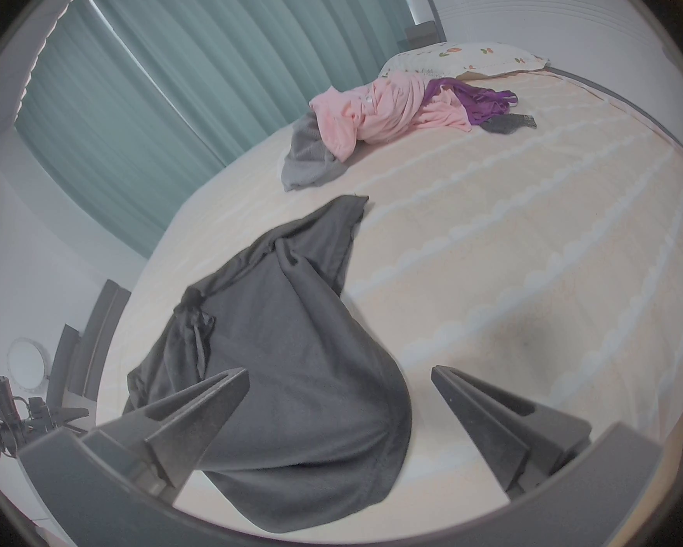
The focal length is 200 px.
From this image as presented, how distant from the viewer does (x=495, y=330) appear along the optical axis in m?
0.122

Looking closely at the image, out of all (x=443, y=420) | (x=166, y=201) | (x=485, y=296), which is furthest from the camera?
(x=166, y=201)

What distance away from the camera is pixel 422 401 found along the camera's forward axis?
0.120 meters

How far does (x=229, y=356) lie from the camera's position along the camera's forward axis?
21.0 centimetres

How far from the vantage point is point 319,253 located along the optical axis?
0.220 m

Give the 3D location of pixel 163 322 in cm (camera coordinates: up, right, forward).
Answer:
(-11.0, -39.7, 34.6)

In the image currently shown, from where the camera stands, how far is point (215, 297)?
0.283 metres

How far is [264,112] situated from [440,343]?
5.311ft

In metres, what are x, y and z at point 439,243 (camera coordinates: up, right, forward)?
(0.028, 0.093, 0.179)

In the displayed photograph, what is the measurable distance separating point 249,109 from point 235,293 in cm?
146.8

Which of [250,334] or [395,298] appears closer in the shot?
[395,298]

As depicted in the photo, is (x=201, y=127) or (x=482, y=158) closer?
(x=482, y=158)

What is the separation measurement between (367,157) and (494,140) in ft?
0.693

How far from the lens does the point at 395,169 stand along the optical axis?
0.272 m

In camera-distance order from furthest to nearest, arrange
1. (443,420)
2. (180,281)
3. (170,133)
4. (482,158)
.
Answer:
1. (170,133)
2. (180,281)
3. (482,158)
4. (443,420)

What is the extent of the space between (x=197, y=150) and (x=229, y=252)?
4.896ft

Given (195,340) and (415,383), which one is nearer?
(415,383)

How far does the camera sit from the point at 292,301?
0.695ft

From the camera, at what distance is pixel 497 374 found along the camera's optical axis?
10.7cm

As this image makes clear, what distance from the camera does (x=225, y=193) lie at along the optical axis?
62.4cm

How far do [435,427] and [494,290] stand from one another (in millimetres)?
110

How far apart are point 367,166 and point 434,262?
217 millimetres

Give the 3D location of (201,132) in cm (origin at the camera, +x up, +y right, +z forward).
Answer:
(102.2, -101.4, 107.3)
